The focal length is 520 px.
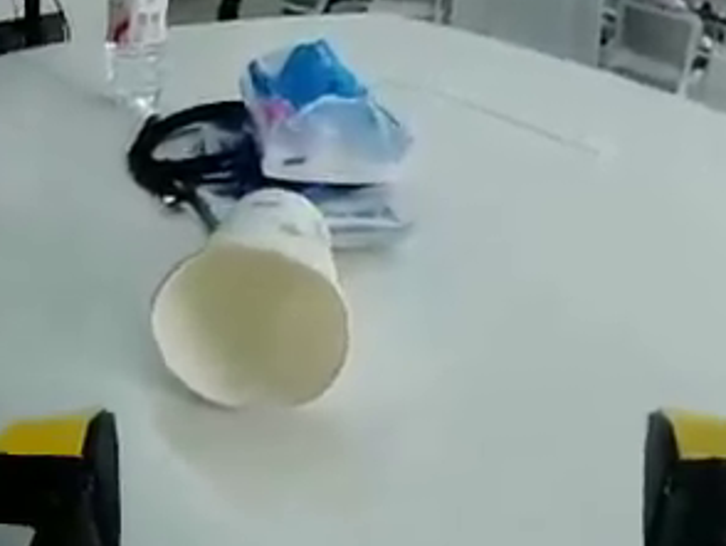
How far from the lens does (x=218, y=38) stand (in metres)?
0.796

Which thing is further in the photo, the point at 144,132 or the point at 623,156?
the point at 623,156

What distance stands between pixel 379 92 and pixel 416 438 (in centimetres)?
48.1

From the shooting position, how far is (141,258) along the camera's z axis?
0.279 m

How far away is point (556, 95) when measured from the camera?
2.342ft

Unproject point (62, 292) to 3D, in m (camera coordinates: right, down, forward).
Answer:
(-0.158, 0.016, 0.244)

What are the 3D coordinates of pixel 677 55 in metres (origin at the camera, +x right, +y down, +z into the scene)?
(1.561, -1.011, 2.071)

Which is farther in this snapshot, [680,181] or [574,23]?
[574,23]

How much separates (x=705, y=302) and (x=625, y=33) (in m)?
2.446

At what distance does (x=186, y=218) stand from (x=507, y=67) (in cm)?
70.5

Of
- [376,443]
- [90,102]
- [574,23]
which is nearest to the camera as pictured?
[376,443]

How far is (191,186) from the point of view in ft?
1.081

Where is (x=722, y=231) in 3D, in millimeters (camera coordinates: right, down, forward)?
(324, -26, 393)

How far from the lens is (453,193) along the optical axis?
39.1cm

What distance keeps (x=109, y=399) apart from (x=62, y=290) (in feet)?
0.270

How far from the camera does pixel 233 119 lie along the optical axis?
1.355 feet

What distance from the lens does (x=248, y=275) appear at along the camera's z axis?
177 mm

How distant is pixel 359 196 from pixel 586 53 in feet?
4.763

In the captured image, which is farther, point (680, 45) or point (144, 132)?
point (680, 45)

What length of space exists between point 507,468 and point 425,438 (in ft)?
0.116

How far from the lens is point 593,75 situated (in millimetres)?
919

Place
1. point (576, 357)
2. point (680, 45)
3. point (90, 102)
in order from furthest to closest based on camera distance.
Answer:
point (680, 45), point (90, 102), point (576, 357)

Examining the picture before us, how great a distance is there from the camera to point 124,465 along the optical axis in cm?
17.4
